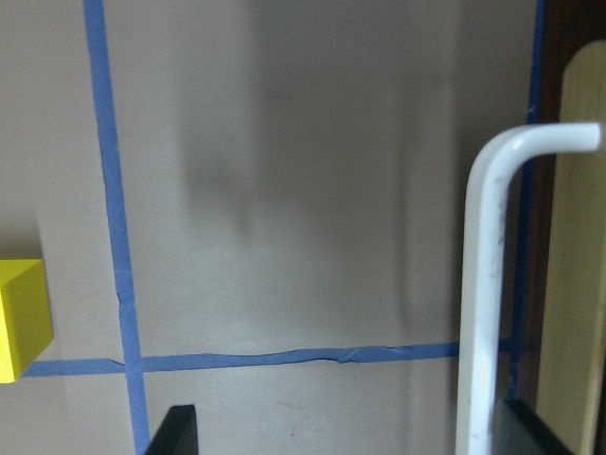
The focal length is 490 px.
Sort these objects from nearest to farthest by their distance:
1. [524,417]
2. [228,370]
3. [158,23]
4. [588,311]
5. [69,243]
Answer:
[524,417] < [588,311] < [158,23] < [69,243] < [228,370]

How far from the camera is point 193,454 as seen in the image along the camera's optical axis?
140 mm

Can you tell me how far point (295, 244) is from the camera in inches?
11.41

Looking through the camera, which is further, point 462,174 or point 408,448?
point 408,448

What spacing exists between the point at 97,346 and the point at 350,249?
0.16 meters

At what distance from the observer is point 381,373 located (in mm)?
312

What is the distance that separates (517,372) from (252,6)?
0.905 ft

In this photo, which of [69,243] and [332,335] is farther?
[332,335]

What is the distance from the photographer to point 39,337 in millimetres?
274

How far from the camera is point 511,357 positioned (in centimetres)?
31.7

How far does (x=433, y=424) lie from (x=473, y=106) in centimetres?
20.4

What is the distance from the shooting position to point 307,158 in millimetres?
280

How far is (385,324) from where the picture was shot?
0.30 meters

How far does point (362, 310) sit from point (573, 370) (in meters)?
0.14

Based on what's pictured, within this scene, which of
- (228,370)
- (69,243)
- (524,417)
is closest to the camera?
(524,417)

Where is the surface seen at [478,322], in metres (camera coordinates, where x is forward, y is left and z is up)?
(0.142, -0.051, -0.028)

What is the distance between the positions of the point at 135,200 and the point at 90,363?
0.10m

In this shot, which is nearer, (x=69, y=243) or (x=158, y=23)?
(x=158, y=23)

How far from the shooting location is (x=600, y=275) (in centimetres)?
16.4

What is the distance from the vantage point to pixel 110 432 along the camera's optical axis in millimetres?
306

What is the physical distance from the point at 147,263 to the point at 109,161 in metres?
0.06

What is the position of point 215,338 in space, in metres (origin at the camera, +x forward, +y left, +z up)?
(0.298, 0.053, -0.068)

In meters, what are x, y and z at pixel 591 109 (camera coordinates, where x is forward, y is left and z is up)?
(0.175, -0.103, 0.042)
